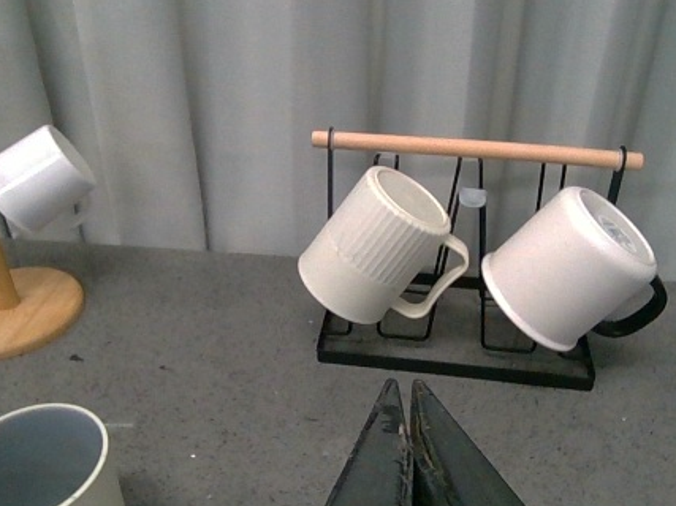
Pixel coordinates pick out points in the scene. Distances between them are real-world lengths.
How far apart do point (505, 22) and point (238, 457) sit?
0.42 m

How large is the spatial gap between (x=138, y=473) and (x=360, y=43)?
39.3cm

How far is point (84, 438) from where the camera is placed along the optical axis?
35.4 centimetres

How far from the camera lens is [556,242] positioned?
0.43 metres

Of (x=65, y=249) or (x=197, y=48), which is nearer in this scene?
(x=197, y=48)

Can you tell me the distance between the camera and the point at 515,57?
0.57 m

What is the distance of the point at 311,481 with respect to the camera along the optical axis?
425mm

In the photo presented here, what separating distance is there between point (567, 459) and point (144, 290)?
0.41 m

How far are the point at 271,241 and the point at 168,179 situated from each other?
0.404 feet

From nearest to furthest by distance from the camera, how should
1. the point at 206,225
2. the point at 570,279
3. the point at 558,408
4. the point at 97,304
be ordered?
the point at 570,279 < the point at 558,408 < the point at 97,304 < the point at 206,225

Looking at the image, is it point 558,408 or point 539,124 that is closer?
point 558,408

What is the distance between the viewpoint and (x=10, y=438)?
350mm

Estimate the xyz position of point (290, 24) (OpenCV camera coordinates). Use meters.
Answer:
(-0.041, -0.197, 0.541)

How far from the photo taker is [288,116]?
59.0 centimetres

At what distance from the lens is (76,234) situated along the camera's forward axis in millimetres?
698

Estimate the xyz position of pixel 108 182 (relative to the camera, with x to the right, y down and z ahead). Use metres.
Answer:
(-0.235, -0.072, 0.645)

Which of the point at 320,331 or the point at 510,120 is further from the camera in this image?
the point at 510,120

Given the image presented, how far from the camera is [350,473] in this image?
0.249 feet

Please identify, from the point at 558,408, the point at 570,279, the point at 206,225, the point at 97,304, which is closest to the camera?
the point at 570,279

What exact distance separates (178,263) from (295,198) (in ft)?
0.47

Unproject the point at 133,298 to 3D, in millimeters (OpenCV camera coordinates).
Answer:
(-197, 44, 606)

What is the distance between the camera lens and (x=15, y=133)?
61.4cm

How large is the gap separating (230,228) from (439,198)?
0.805 ft
